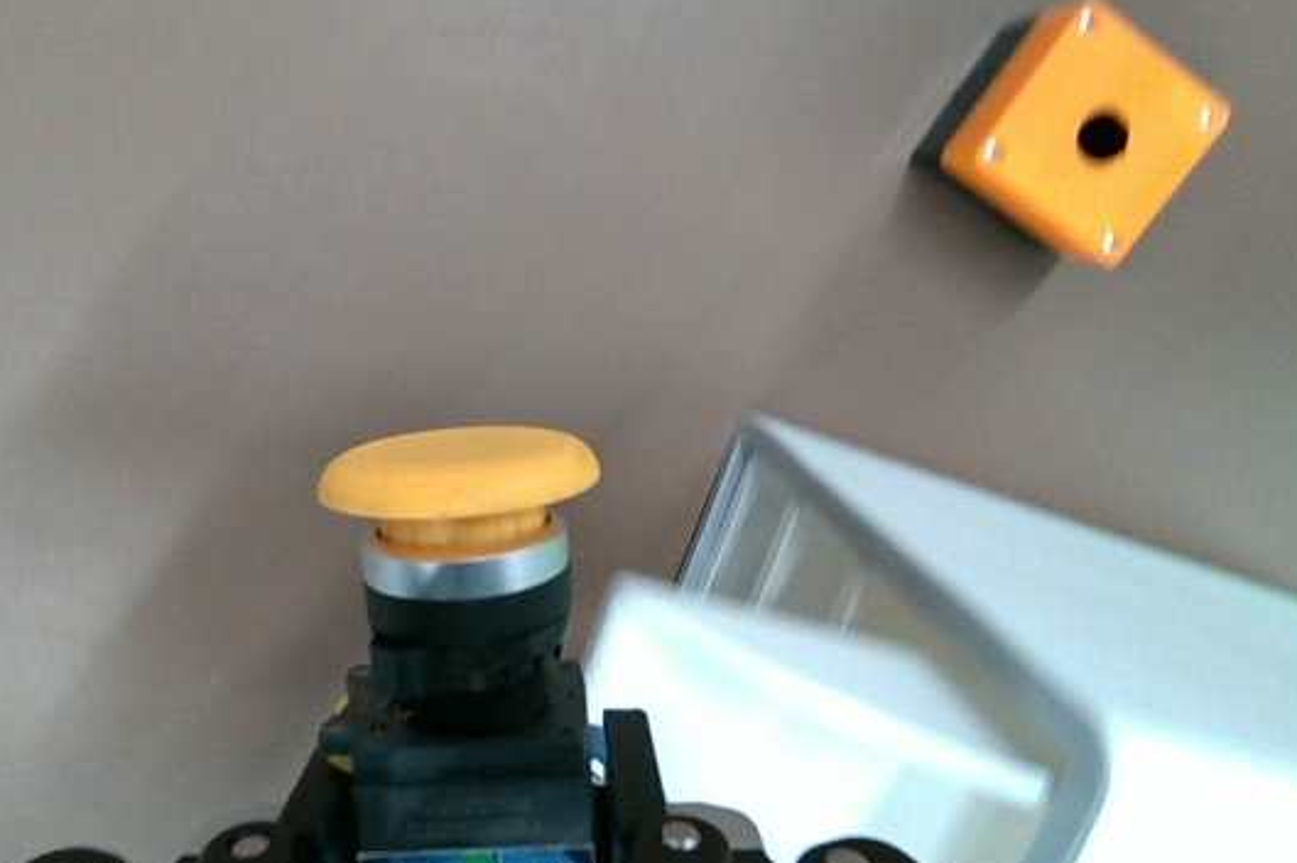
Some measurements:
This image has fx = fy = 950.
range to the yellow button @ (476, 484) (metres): 0.132
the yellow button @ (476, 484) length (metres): 0.039
